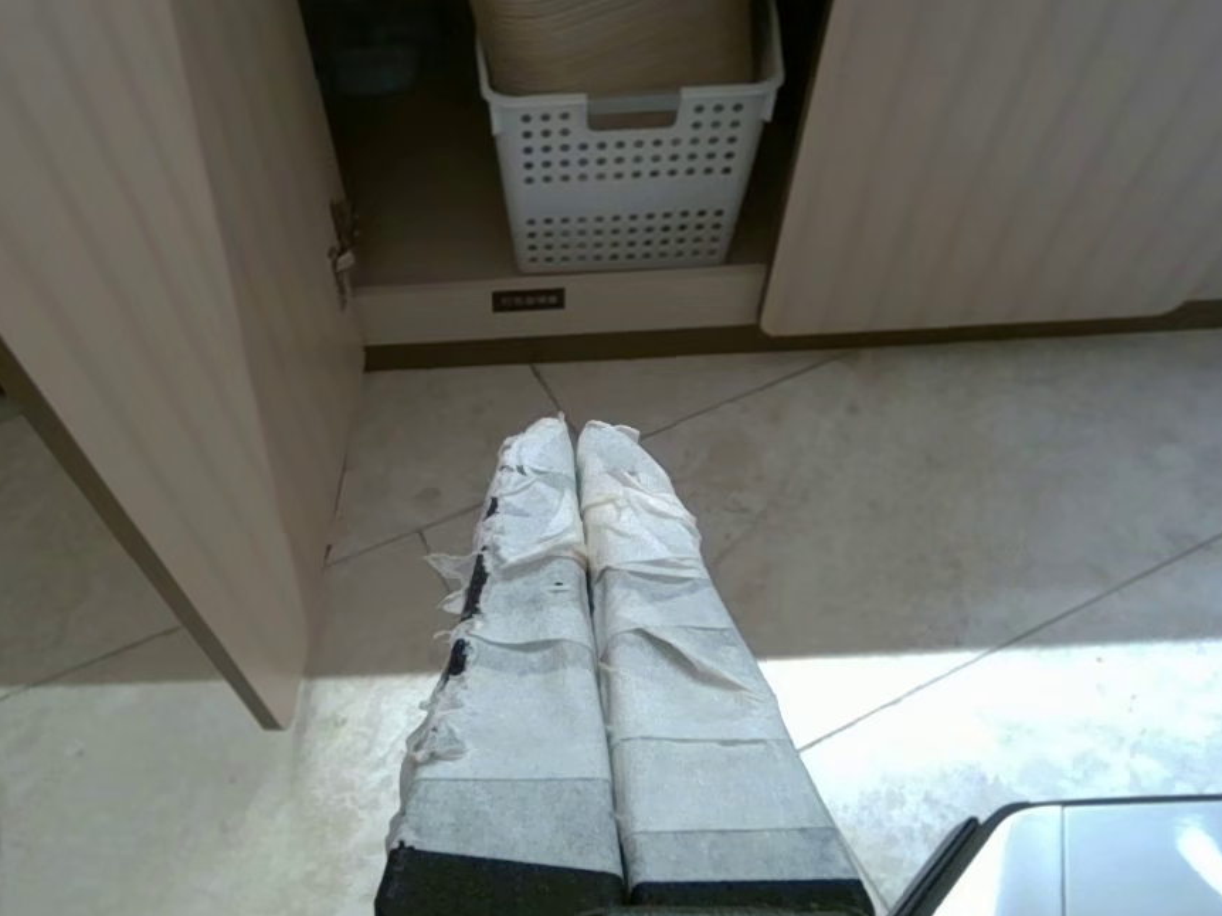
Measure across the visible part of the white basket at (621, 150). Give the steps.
Actual size: about 23.4 cm
Edges: (501, 173), (762, 125)
Size in the image = sqrt((762 - 501)^2 + (173 - 125)^2) = 265 px
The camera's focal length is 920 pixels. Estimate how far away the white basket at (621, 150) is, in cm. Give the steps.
Distance = focal length * actual size / size in the image = 920 * 23.4 / 265 = 81.2 cm
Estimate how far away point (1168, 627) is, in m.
0.76
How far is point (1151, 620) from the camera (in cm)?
76.0
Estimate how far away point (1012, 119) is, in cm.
71.6
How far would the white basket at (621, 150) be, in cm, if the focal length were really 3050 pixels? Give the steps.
Distance = focal length * actual size / size in the image = 3050 * 23.4 / 265 = 269.3 cm
